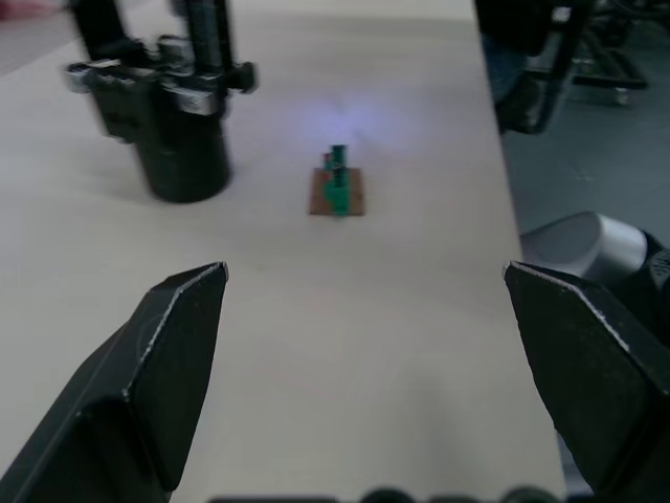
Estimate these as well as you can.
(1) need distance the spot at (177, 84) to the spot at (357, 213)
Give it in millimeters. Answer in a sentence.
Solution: The distance separating the spot at (177, 84) and the spot at (357, 213) is roughly 102 millimetres.
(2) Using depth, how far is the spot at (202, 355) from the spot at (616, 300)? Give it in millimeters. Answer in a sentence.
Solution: The vector from the spot at (202, 355) to the spot at (616, 300) has a length of 80 millimetres.
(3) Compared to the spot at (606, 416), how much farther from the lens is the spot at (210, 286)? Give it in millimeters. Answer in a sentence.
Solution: The spot at (210, 286) is farther from the camera than the spot at (606, 416) by 26 millimetres.
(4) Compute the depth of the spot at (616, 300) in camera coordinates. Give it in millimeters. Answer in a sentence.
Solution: Measured from the camera, the spot at (616, 300) is 71 millimetres away.
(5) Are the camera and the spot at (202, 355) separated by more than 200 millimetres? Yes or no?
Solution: No.
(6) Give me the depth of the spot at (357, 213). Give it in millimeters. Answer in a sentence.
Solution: From the lens, the spot at (357, 213) is about 208 millimetres away.
